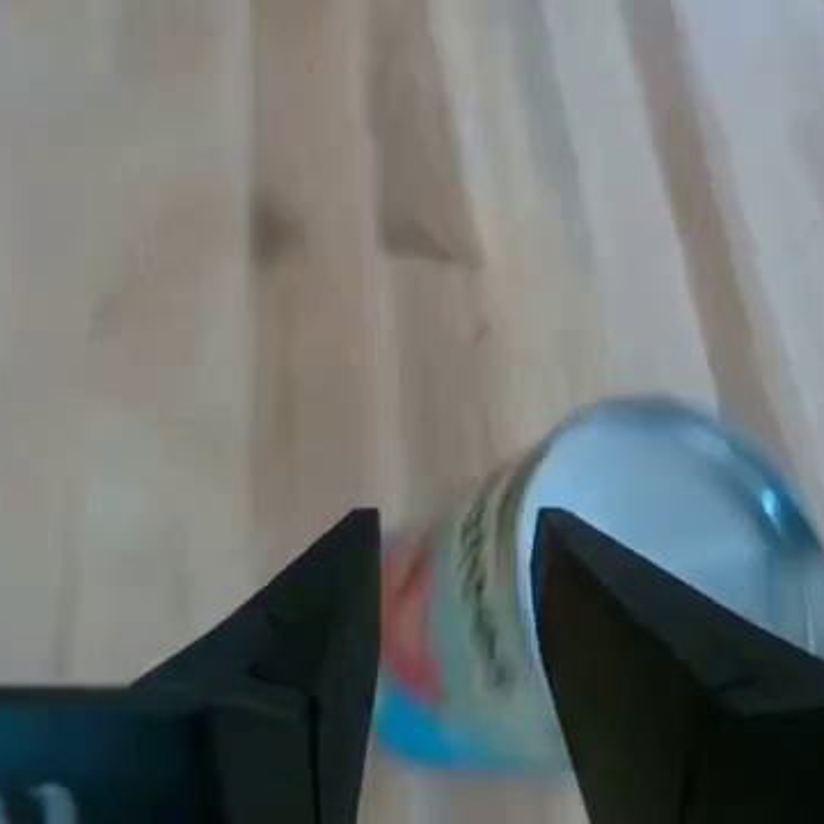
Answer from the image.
[request] fingertips to the can located at (664, 479), forward component along the gripper's axis only? Use cm.
[reply] 2.3 cm
[request] What left-right shift would put the TCP in line with the can located at (664, 479)? Use cm.
[reply] Right by 3.9 cm
